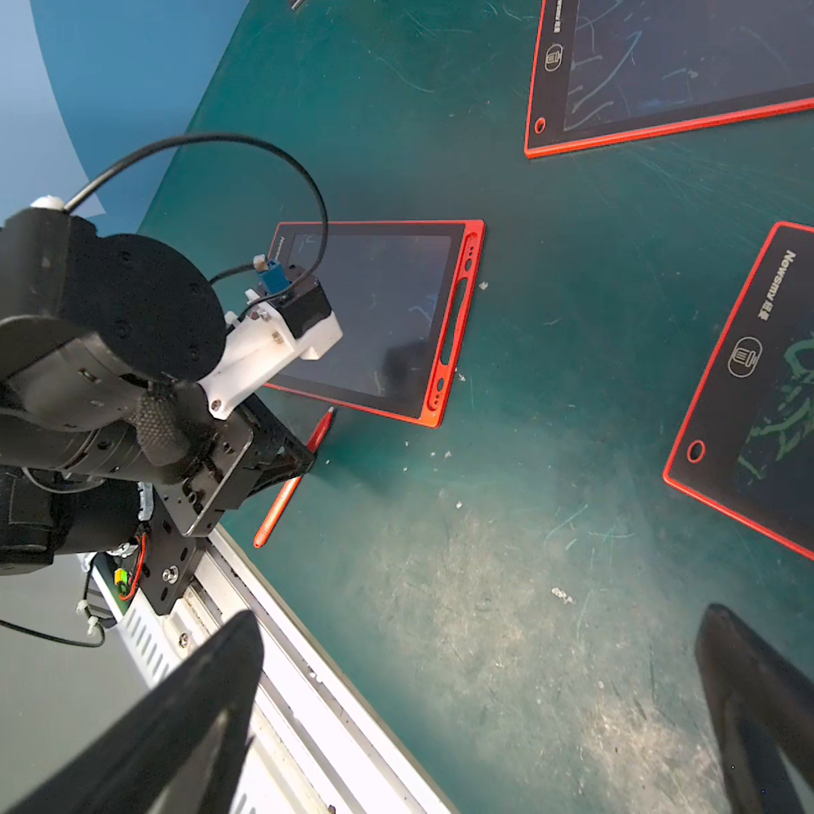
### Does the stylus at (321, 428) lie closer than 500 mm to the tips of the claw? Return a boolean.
true

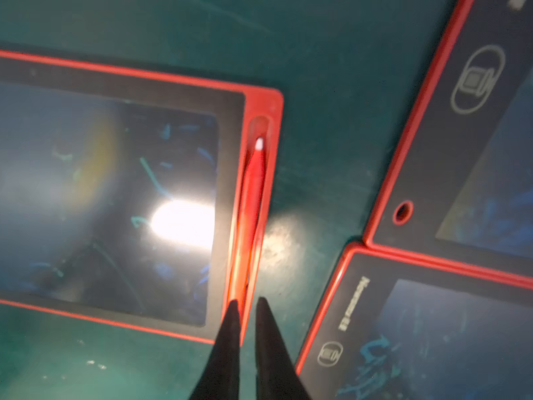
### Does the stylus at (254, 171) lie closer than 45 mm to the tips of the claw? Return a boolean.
false

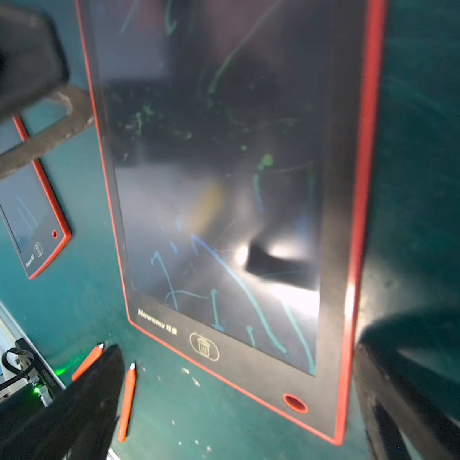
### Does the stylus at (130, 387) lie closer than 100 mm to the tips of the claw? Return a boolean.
false

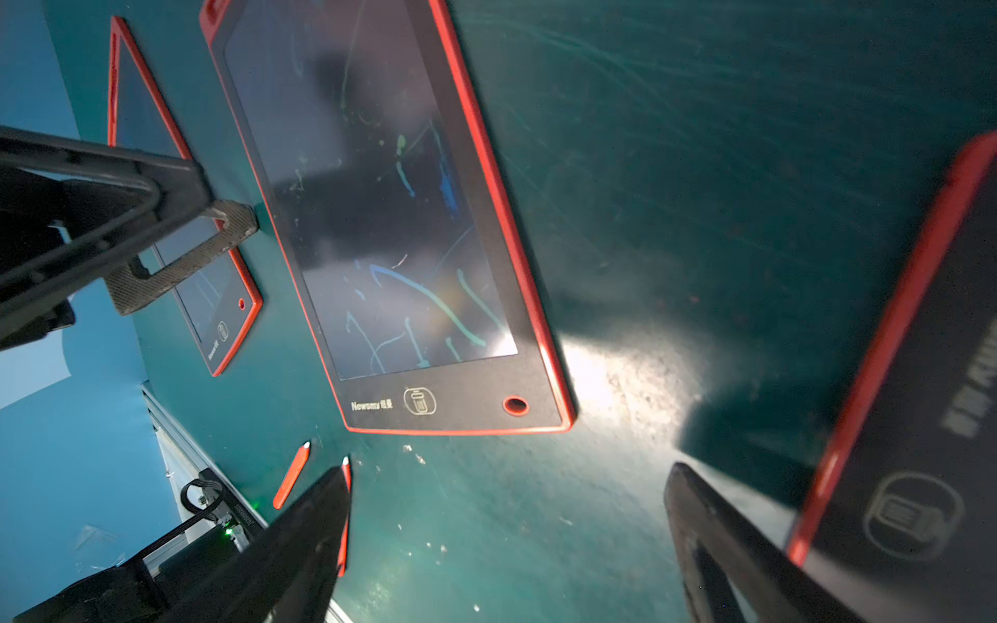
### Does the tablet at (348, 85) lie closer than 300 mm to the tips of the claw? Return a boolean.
true

